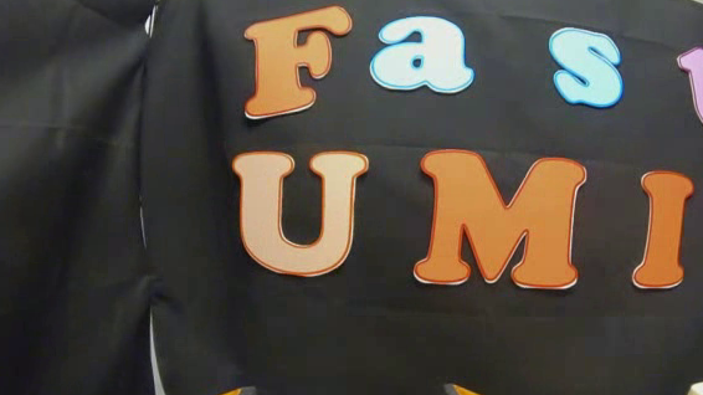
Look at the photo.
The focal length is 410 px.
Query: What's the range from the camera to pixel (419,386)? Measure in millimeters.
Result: Maybe 814 millimeters.
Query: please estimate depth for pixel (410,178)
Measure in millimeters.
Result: I'd say 857 millimeters.
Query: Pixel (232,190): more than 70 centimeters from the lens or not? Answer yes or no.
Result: yes
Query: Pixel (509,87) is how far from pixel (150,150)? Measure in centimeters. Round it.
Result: Close to 94 centimeters.
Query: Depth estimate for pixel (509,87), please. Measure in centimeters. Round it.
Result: About 83 centimeters.
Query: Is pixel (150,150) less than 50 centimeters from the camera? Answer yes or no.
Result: no
